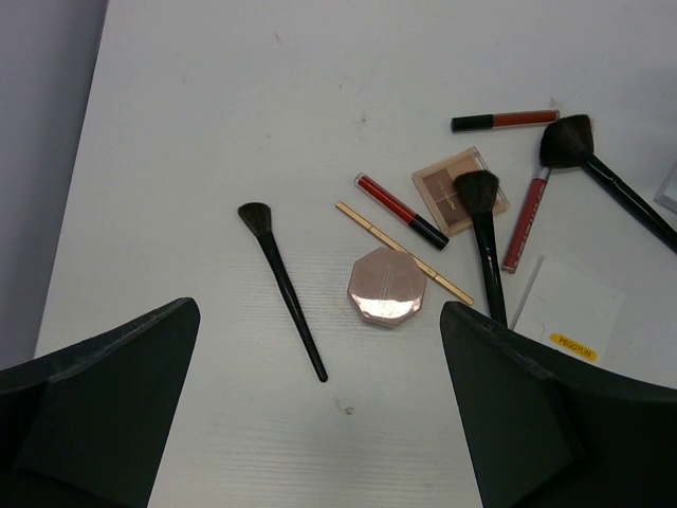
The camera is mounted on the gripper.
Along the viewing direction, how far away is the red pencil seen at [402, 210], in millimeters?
375 millimeters
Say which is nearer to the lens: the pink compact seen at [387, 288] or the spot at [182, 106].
the pink compact seen at [387, 288]
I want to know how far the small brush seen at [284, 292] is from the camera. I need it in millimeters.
364 millimeters
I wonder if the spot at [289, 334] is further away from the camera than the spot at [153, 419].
yes
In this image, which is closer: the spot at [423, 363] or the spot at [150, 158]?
the spot at [423, 363]
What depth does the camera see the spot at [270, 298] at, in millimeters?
371 millimeters
